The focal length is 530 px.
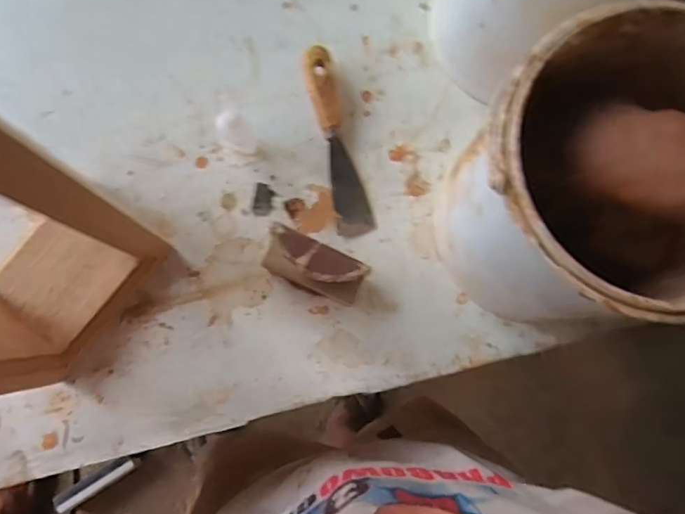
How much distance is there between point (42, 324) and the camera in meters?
0.435

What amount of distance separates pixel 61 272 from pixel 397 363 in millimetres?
295

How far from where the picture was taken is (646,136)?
30.2cm

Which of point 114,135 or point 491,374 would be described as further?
point 491,374

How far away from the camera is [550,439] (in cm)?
136.4

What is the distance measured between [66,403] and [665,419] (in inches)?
50.40

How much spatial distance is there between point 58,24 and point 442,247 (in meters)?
0.415

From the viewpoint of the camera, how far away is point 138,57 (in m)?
0.491

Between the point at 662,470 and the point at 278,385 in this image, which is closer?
the point at 278,385

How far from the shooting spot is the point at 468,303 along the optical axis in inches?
18.89

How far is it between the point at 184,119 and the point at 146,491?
1057 mm

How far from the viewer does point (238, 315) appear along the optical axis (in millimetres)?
463

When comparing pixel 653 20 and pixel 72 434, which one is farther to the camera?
pixel 72 434

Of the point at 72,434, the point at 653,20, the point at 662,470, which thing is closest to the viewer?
the point at 653,20

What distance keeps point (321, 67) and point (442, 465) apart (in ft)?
1.205

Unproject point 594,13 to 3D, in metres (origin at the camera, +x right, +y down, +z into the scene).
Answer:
(0.143, -0.140, 0.313)

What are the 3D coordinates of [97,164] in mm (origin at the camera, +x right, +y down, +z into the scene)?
(-219, -83, 465)

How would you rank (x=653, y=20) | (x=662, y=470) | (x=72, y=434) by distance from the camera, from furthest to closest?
1. (x=662, y=470)
2. (x=72, y=434)
3. (x=653, y=20)

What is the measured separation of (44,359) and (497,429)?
48.23 inches

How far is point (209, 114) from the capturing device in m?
0.488

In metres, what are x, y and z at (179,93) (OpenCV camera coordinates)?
(-0.152, -0.152, 0.488)

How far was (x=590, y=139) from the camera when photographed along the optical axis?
1.070 feet

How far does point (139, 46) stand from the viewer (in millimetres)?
492
